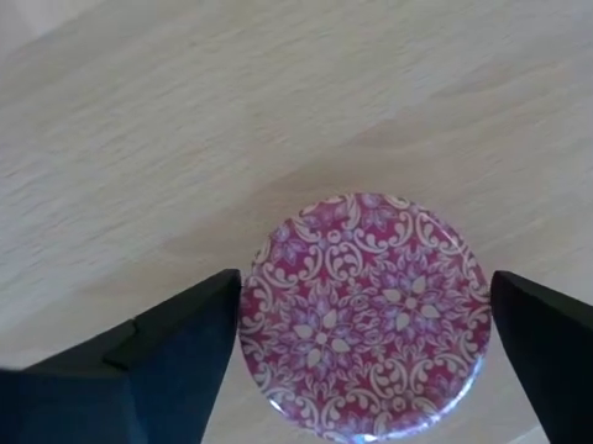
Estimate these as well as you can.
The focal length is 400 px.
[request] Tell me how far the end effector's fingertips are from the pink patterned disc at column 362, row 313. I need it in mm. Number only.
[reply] 17
